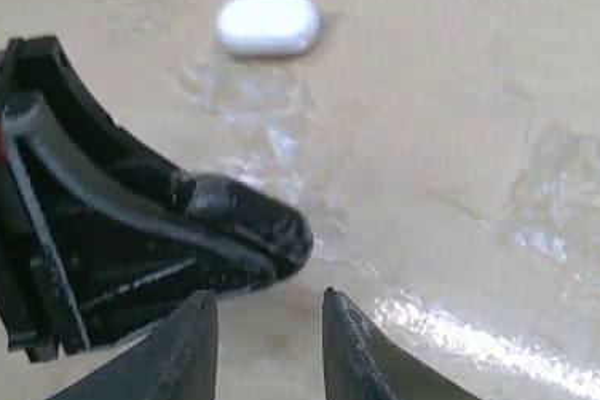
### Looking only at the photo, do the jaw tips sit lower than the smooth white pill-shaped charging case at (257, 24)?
yes

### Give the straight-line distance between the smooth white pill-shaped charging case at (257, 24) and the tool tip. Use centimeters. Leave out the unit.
28.5

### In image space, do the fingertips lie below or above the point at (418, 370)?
above

